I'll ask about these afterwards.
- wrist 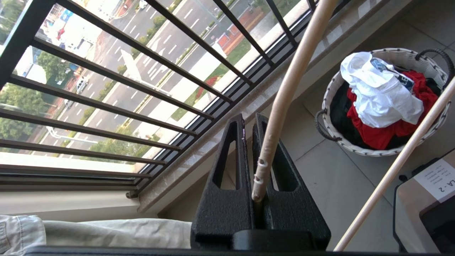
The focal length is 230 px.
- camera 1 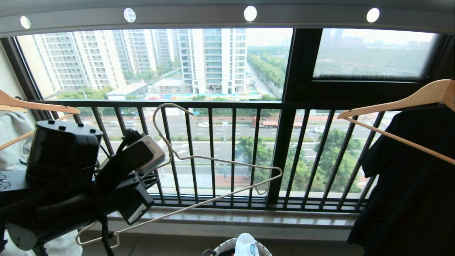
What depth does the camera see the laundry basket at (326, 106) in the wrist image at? 89.4 centimetres
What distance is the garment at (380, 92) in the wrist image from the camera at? 68.0 centimetres
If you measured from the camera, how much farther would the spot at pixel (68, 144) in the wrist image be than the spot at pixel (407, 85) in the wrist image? 19.1 centimetres
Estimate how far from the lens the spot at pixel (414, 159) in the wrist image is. 97.6 centimetres
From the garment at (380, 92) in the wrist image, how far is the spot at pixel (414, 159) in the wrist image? 51.0 centimetres
